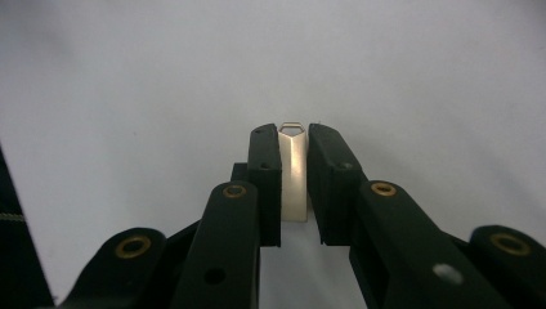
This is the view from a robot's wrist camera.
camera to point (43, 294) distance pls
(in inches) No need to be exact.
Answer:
5
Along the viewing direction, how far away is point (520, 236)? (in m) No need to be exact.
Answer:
0.06
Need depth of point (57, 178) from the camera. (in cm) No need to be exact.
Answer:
14
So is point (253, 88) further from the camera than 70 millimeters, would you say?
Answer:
Yes
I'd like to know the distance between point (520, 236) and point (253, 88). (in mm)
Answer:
106
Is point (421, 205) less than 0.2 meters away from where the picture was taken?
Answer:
Yes
